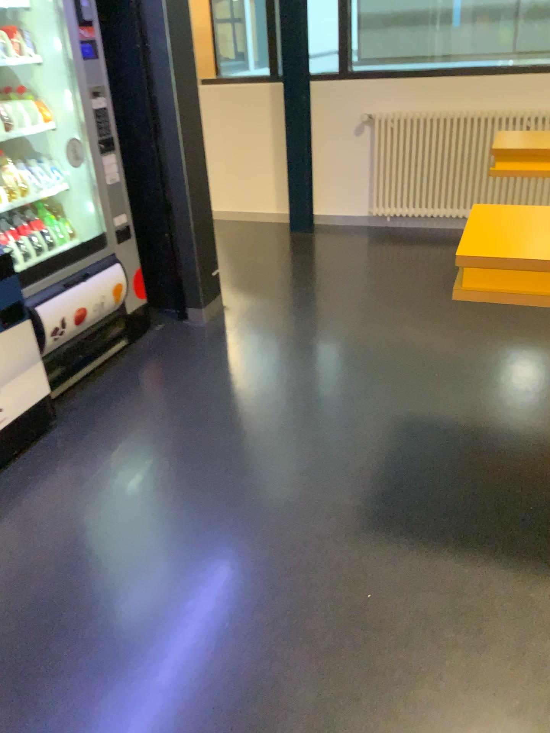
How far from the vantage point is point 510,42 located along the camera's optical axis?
13.6 feet

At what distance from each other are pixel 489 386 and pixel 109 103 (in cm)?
215

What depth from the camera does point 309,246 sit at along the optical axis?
4.48 meters

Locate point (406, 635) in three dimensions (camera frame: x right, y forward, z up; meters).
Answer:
(0.34, 1.59, -0.72)

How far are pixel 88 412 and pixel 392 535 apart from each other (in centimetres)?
141

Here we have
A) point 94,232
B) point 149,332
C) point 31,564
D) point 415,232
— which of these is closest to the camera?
point 31,564

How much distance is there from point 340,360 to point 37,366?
4.43 ft

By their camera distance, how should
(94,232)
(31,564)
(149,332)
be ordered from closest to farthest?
1. (31,564)
2. (94,232)
3. (149,332)

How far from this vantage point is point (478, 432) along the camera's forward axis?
234 cm

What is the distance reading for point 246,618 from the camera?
1667 mm

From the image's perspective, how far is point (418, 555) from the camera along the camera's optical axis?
1823 mm

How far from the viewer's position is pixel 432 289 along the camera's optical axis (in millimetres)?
3637

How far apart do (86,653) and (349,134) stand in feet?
13.2

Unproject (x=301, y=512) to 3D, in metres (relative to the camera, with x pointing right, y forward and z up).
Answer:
(0.09, 2.02, -0.51)

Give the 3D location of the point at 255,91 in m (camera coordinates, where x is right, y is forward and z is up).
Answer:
(-0.15, 4.76, 2.08)

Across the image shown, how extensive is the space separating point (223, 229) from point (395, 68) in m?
1.71

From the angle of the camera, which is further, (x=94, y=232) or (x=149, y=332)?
(x=149, y=332)

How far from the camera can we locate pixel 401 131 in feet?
14.6

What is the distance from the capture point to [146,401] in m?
2.69

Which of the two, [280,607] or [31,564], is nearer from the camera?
[280,607]

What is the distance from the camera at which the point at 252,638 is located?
5.28ft

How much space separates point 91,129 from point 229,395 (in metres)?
1.36
